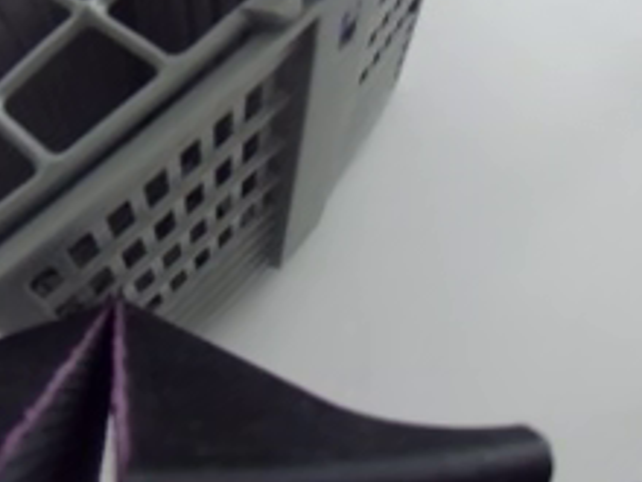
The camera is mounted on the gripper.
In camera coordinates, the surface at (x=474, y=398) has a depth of 19.0 cm.
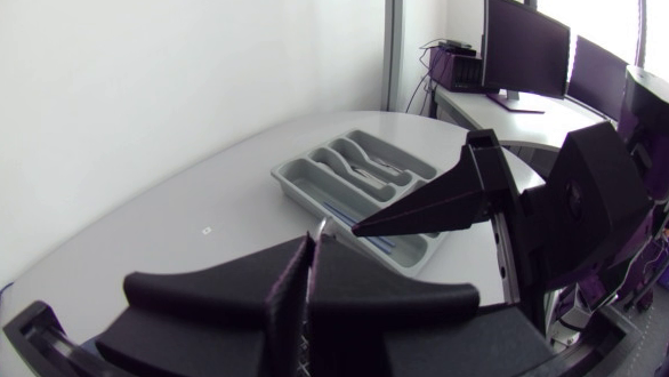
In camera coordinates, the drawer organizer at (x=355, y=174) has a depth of 58.4 cm.
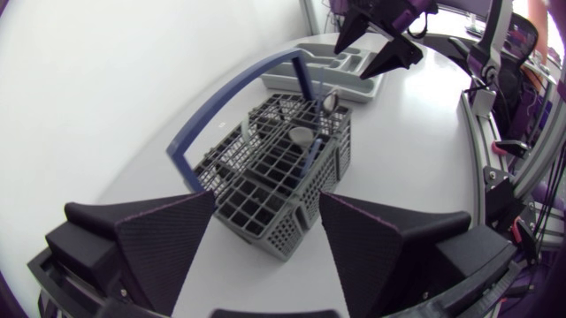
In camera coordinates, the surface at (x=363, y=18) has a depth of 26.9 cm.
